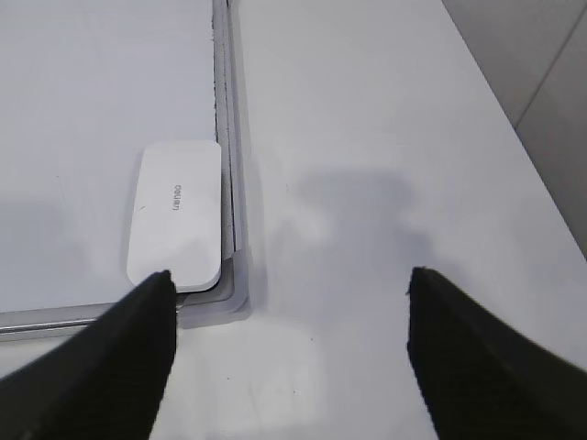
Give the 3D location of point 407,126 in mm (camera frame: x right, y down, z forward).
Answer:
(112, -77, 451)

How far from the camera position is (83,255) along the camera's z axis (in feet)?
1.115

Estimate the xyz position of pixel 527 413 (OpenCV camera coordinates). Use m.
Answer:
(0.033, 0.030, 0.064)

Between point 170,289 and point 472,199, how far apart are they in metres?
0.343

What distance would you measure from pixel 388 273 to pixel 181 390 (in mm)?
171

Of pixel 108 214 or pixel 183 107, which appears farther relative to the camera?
pixel 183 107

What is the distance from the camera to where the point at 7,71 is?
0.456 metres

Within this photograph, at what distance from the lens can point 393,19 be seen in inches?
22.05

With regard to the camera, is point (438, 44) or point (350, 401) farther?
point (438, 44)

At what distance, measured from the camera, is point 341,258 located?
0.358m

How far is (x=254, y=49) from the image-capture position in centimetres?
50.9

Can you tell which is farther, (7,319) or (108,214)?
(108,214)

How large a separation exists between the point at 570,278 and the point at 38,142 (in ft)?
1.513

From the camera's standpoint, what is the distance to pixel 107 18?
520mm

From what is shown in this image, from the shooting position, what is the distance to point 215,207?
0.331 m

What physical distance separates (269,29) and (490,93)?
0.260 metres

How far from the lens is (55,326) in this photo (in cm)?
30.6
